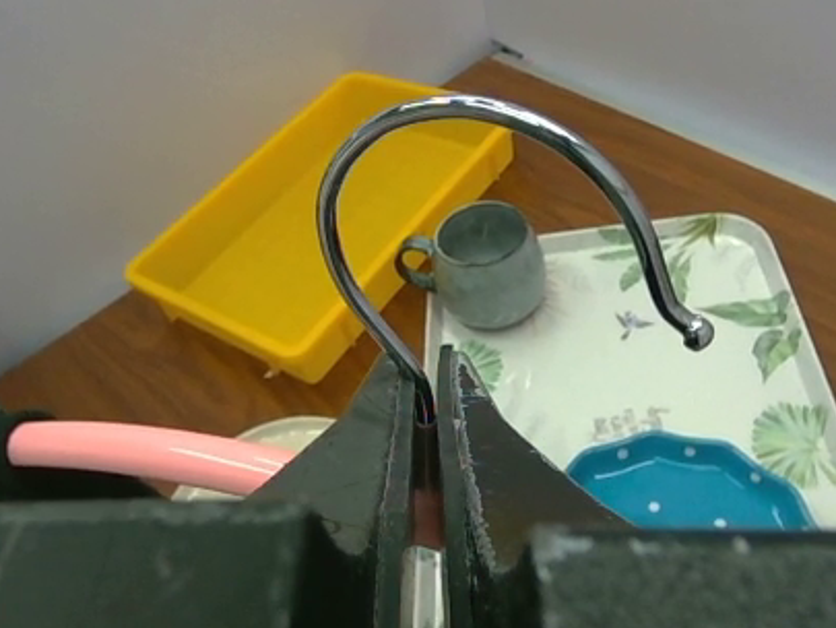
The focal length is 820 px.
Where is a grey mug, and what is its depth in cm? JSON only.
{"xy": [490, 275], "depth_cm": 65.9}
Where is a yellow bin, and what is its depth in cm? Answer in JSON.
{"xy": [238, 271], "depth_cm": 84.9}
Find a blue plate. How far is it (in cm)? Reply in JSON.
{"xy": [659, 478], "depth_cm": 57.4}
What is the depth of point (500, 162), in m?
0.85
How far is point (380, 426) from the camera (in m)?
0.10
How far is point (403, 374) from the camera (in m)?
0.13
